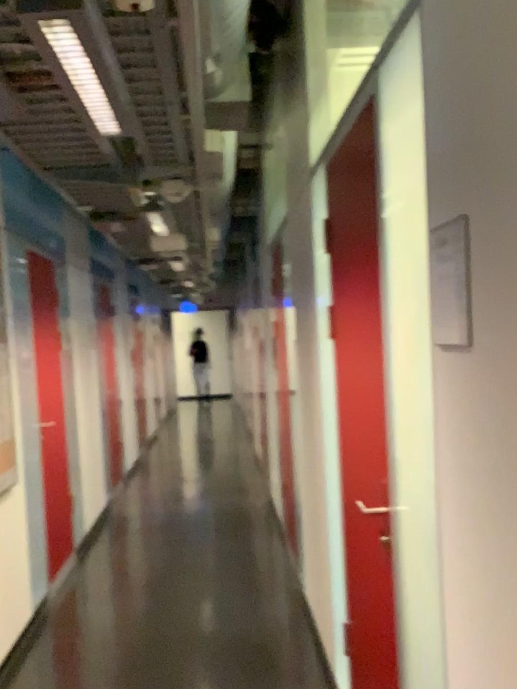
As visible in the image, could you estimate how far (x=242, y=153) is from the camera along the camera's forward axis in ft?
13.3

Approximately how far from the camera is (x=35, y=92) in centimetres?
286

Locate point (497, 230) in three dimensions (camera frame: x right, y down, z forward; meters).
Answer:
(0.35, -0.16, 1.36)

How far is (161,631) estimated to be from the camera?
4.74 meters

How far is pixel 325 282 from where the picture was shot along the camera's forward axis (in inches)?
111

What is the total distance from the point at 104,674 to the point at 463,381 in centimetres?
316

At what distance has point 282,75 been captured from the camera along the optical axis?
4032 mm

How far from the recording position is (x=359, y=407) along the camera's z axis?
2996 millimetres

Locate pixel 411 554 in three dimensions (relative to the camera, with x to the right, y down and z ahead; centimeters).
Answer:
(33, 46, 199)

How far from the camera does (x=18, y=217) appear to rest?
4.85m

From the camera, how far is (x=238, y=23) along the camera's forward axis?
9.56 feet

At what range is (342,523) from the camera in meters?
3.16

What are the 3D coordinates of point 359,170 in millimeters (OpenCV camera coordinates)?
(290, -497, 2686)

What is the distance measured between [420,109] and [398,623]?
3.70ft
